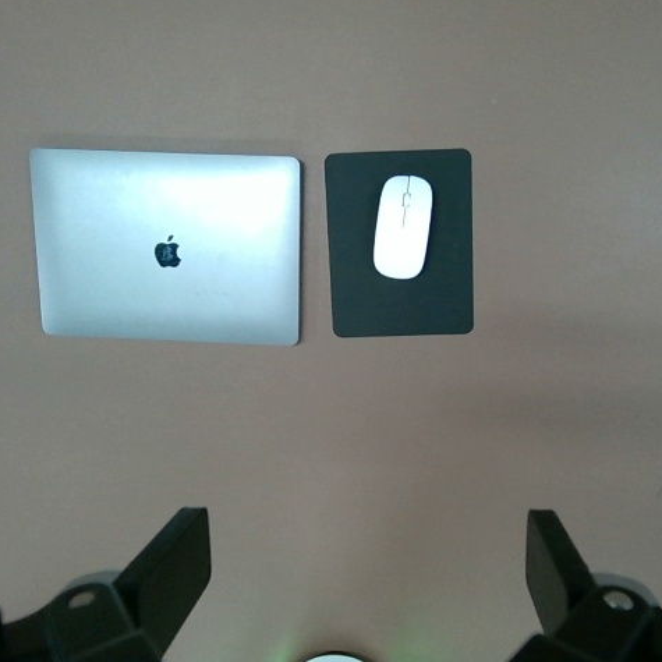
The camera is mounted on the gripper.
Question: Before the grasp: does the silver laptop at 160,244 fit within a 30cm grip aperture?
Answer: Yes.

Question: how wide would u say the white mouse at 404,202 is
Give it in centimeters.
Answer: About 5.8cm.

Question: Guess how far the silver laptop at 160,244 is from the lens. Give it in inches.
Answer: About 24.1in.

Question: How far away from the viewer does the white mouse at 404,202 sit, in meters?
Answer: About 0.590m.

